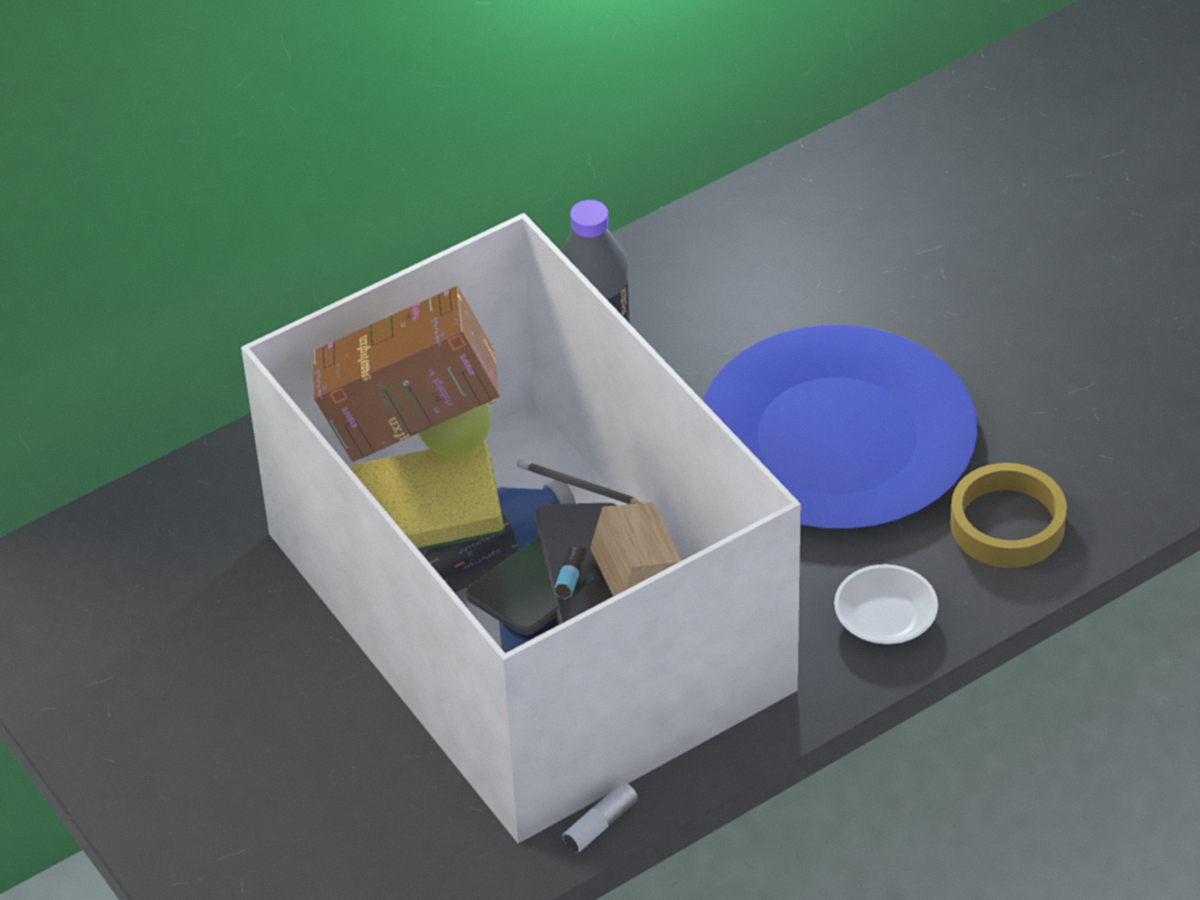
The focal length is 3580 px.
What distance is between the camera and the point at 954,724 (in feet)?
11.684

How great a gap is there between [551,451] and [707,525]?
0.732 ft

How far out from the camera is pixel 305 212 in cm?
311.2

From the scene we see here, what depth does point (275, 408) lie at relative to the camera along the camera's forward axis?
9.086 ft

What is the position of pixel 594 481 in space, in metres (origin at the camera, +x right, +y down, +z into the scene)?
(-0.005, 0.026, 2.963)

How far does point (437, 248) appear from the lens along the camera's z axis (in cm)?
324.4

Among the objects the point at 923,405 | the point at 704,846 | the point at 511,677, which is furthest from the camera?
the point at 704,846

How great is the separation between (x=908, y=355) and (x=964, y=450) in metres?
0.118

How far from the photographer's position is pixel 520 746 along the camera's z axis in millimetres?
2639

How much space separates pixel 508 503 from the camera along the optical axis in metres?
2.870

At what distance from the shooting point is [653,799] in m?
2.743

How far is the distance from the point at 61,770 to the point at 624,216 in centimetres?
87.5

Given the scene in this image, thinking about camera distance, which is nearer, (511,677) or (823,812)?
(511,677)

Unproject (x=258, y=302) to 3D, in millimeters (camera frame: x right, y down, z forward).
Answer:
(-300, -130, 3148)

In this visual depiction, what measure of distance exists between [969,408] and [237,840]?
71.9 centimetres

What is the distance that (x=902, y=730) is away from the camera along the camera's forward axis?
3.558m

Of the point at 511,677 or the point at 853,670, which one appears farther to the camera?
the point at 853,670
